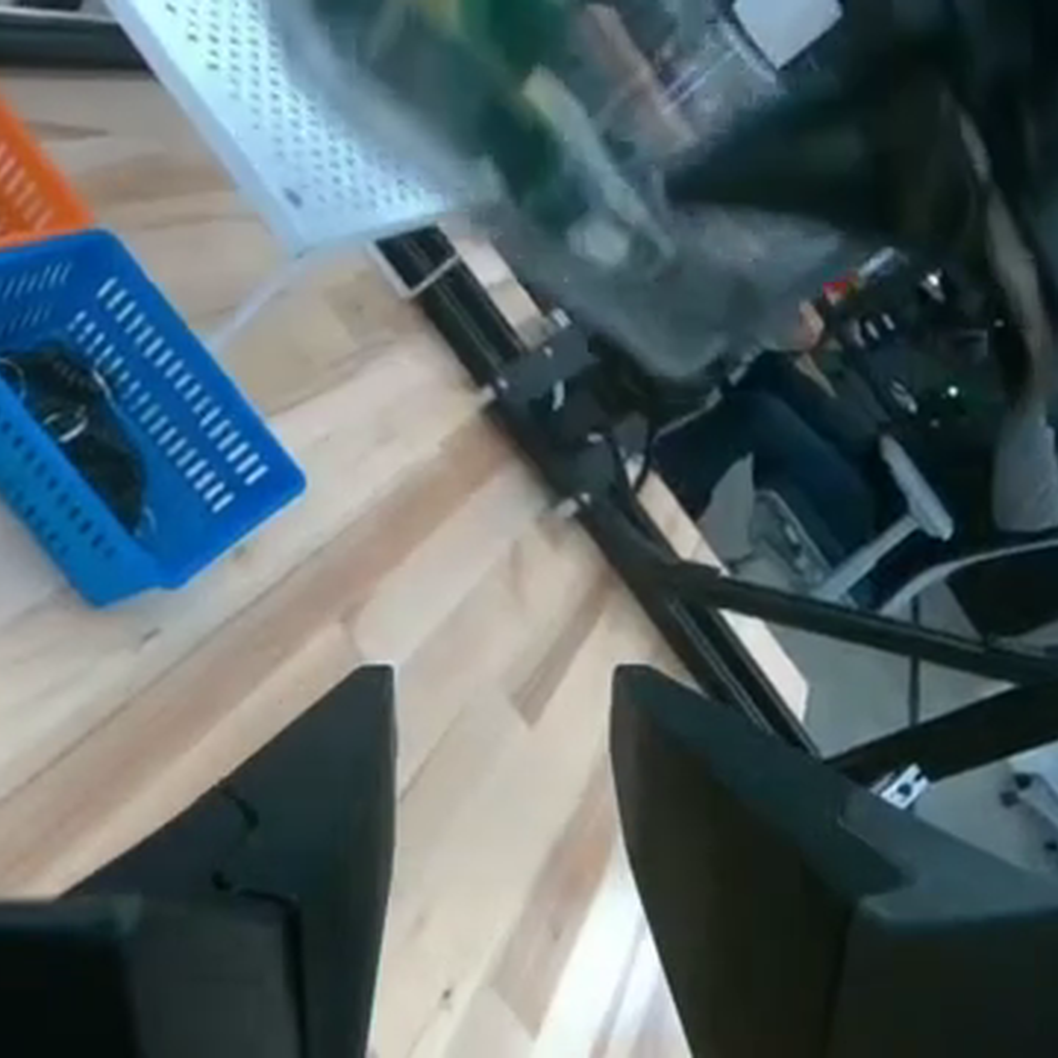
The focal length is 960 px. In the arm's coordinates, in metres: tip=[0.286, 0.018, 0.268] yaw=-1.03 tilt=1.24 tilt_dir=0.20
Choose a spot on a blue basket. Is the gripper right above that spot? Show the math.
Blue basket: pixel (104, 415)
Spot straight below the gripper: left of the image
Error right in the image: about 0.011 m
Error up in the image: about 0.270 m
Image right, in the arm's axes = (cos(yaw), sin(yaw)) = (cos(-1.03), sin(-1.03)) = (0.515, -0.857)
Image up, in the arm's axes = (-sin(yaw), cos(yaw)) = (0.857, 0.515)
Move = error right * image right + error up * image up = 0.011 * (0.515, -0.857) + 0.270 * (0.857, 0.515) = (0.237, 0.130) m
New position = tip + move = (0.286, 0.018) + (0.237, 0.130) = (0.523, 0.148) m
Distance to move = sqrt(0.237^2 + 0.130^2) = 0.270 m
Lined up (within 0.02 m)? 0.270 >= 0.02, so no
